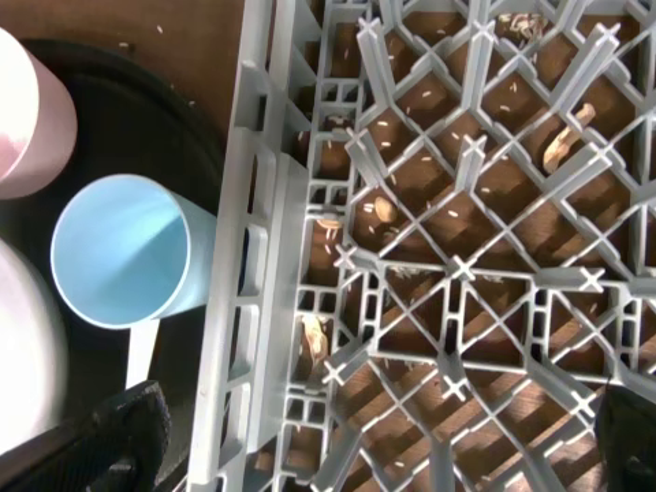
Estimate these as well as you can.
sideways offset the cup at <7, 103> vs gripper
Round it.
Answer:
Left by 27 centimetres
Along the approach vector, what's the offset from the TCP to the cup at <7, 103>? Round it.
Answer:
26 centimetres
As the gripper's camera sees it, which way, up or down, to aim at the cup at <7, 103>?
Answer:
Up
